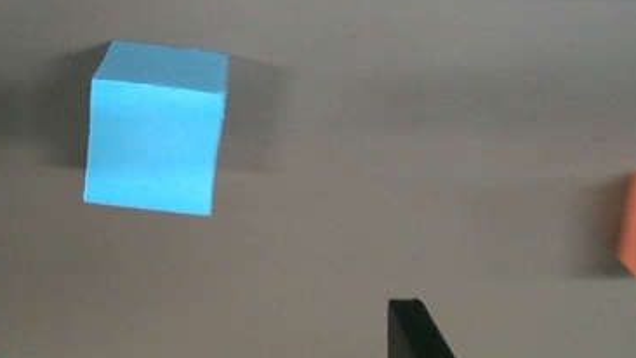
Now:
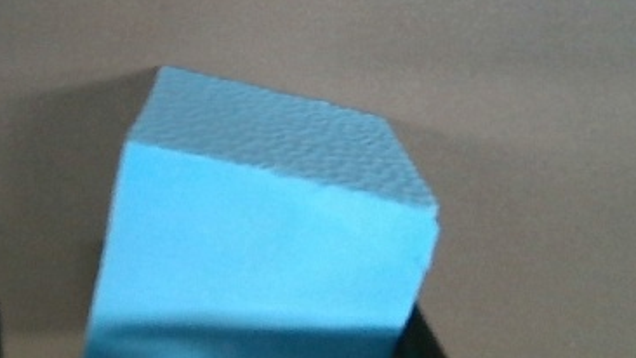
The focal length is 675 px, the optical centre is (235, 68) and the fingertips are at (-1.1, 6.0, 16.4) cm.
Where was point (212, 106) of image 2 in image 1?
[137, 57]
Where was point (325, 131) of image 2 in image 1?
[188, 64]
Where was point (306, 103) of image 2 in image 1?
[184, 51]
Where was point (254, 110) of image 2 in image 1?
[156, 57]
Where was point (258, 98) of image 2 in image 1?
[160, 51]
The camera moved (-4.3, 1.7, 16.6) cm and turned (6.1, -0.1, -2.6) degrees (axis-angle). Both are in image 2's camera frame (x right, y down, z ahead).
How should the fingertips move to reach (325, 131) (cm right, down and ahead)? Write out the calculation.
Same point in image 1: (188, 64)
Lens distortion: small
With the camera's turn undone = (188, 64) rotated by (-6.1, 0.1, 2.6) degrees = (188, 134)
Shift in x = 188 - 325 = -137 px
Pixels from centre = 188 - 235 = -47 px
Depth = (focal length · move right - pixels from centre · move ahead) / shift = (675 · (-4.3) - (-47) · 16.6) / (-137) = (-2902.5 - (-780.2)) / (-137) = -2122.3 / (-137) = 15.5 cm
Right of the camera = (x - centre x) · depth / focal length = (325 - 235) · 15.5 / 675 = 2.1 cm
Down from the camera = (y - centre y) · depth / focal length = (131 - 68) · 15.5 / 675 = 1.4 cm
From the fingertips = (right, down, depth) - fingertips = (2.1, 1.4, 15.5) - (-1.1, 6.0, 16.4) = (3.2, -4.6, -0.9) cm
Between the fingers? no
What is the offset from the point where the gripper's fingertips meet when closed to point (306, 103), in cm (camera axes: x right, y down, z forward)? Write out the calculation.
Same point in image 1: (184, 51)
Lens distortion: small
With the camera's turn undone = (184, 51) rotated by (-6.1, 0.1, 2.6) degrees = (184, 121)
Shift in x = 184 - 306 = -122 px
Pixels from centre = 184 - 235 = -51 px
Depth = (focal length · move right - pixels from centre · move ahead) / shift = (675 · (-4.3) - (-51) · 16.6) / (-122) = (-2902.5 - (-846.6)) / (-122) = -2055.9 / (-122) = 16.9 cm
Right of the camera = (x - centre x) · depth / focal length = (306 - 235) · 16.9 / 675 = 1.8 cm
Down from the camera = (y - centre y) · depth / focal length = (103 - 68) · 16.9 / 675 = 0.9 cm
From the fingertips = (right, down, depth) - fingertips = (1.8, 0.9, 16.9) - (-1.1, 6.0, 16.4) = (2.9, -5.1, 0.5) cm
Between the fingers? no
